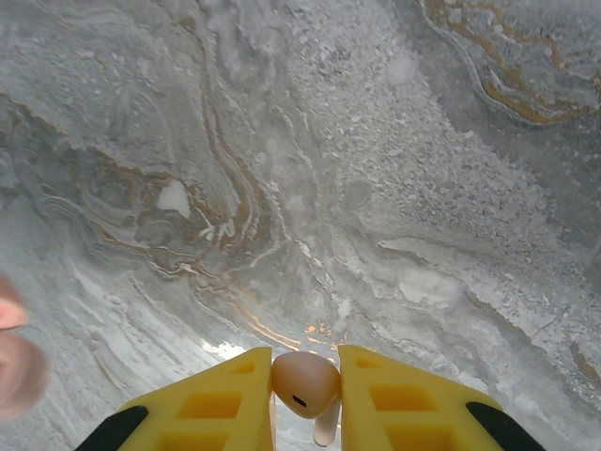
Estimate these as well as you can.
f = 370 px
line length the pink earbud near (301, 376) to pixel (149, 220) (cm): 14.8
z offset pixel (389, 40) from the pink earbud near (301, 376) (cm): 7.3
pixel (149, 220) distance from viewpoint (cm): 20.0
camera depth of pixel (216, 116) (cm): 18.5
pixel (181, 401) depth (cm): 6.7
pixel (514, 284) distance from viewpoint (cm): 14.3
